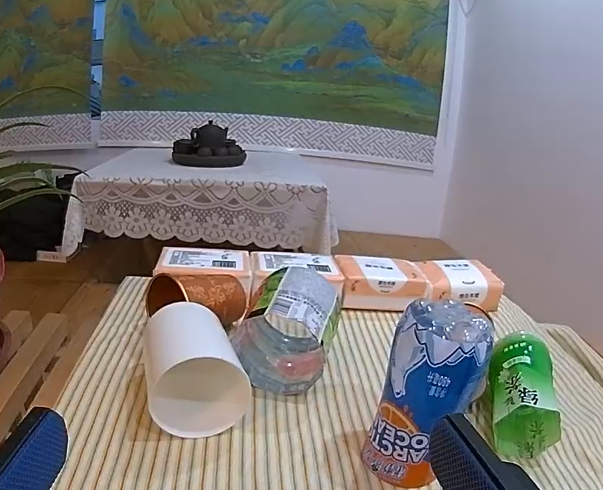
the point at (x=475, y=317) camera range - 267 mm
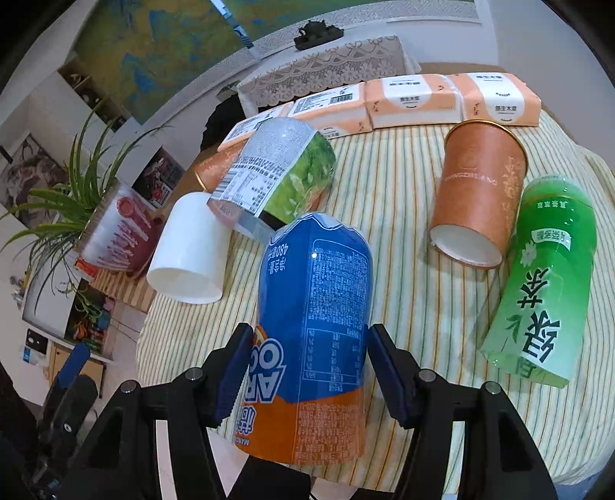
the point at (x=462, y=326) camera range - 126 mm
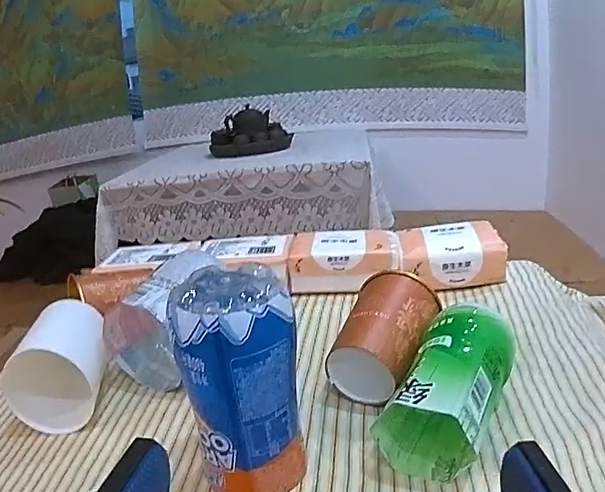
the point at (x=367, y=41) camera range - 1687 mm
